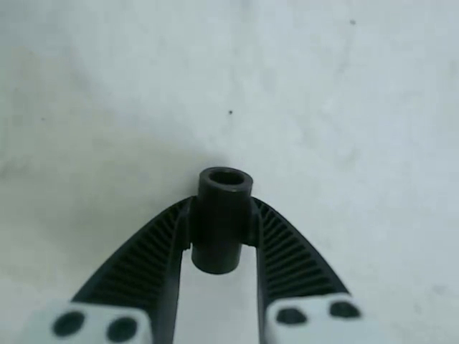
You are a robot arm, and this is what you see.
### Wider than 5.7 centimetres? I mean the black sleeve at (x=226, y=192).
No.

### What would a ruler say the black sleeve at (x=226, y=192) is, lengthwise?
Approx. 4.1 centimetres.

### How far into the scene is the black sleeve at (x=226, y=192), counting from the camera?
Approx. 10.9 centimetres.

